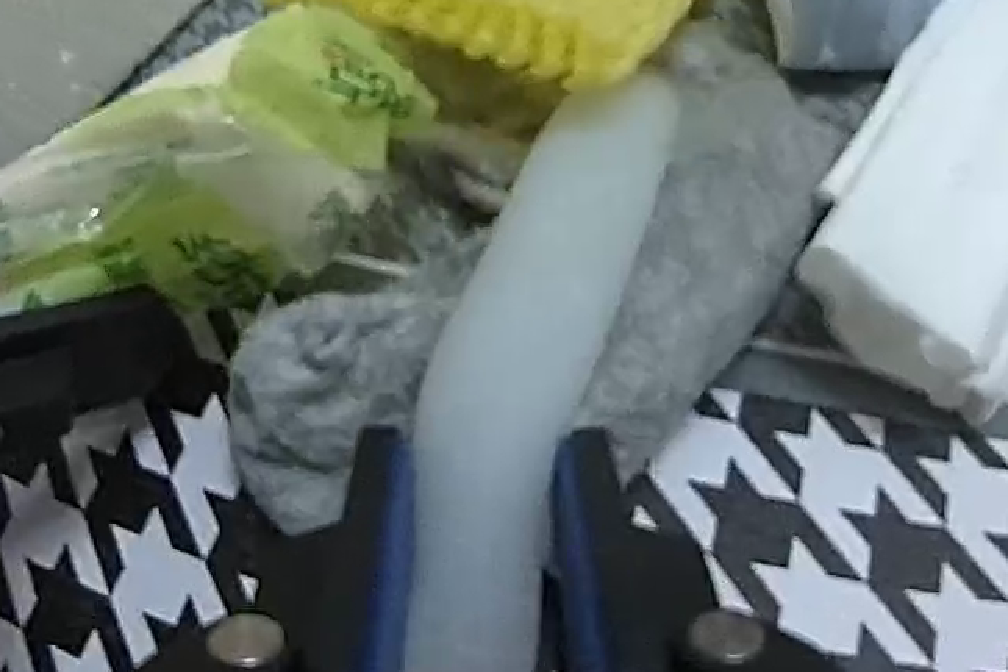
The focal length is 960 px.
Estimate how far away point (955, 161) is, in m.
0.147
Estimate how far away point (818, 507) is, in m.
0.136
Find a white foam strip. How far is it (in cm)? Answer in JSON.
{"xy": [527, 333], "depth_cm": 13.1}
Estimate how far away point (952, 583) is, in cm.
12.4
